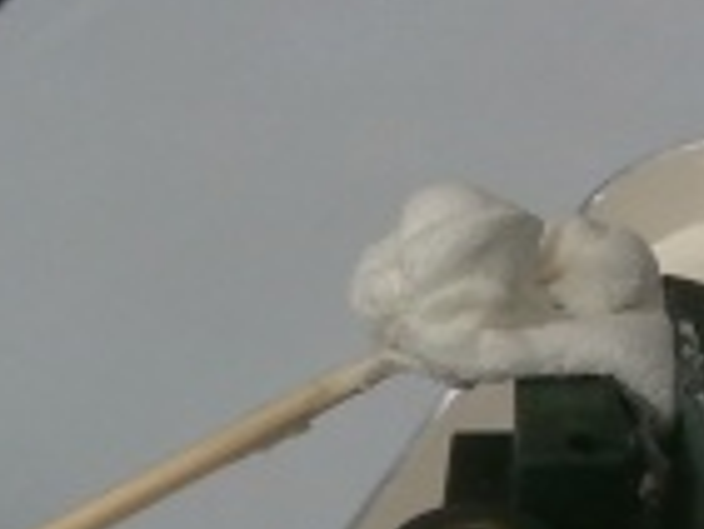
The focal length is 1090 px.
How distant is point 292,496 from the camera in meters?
0.23

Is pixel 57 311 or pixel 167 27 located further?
pixel 167 27

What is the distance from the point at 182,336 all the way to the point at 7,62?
0.19 m

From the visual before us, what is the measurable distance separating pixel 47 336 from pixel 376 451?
0.379 feet

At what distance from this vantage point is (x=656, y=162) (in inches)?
8.92

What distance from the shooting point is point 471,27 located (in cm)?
32.3

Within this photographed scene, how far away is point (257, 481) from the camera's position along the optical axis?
241 millimetres

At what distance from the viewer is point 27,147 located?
0.38m

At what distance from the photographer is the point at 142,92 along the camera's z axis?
37.3cm

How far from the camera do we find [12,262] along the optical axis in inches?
13.24

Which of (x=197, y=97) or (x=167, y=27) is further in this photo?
(x=167, y=27)

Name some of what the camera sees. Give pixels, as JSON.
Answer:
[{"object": "white cotton puff", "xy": [506, 291]}]

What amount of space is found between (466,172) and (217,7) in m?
0.15

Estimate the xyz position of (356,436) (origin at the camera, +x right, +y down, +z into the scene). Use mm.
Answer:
(2, 37, 236)

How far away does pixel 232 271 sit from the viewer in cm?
29.2

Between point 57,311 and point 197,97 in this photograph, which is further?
point 197,97

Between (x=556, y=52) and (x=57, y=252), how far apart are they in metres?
0.15

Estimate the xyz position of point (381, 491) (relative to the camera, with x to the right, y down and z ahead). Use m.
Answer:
(0.006, 0.042, 0.201)
